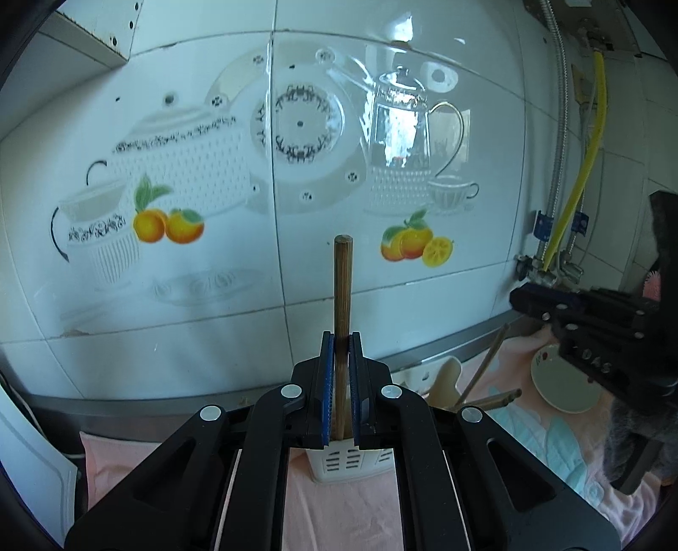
Looking at the surface at x=444, y=271 and the surface at x=358, y=462, the one further back is the surface at x=444, y=271.
Seen from the camera, the surface at x=161, y=454 lies at a depth of 40 mm.
As far as I can tell, the surface at x=245, y=352 is 255 mm from the camera.
